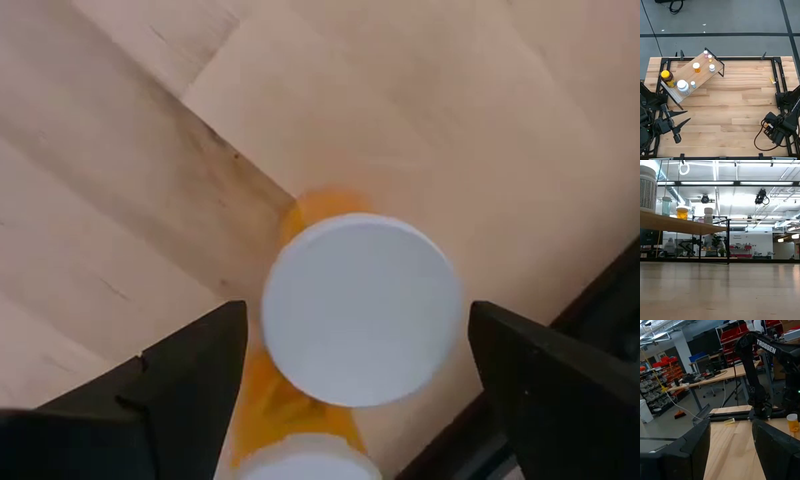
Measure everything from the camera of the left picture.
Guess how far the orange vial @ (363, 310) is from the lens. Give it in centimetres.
The camera is 8.5 cm from the orange vial @ (363, 310).
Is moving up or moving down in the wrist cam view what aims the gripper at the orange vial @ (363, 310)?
The answer is up.
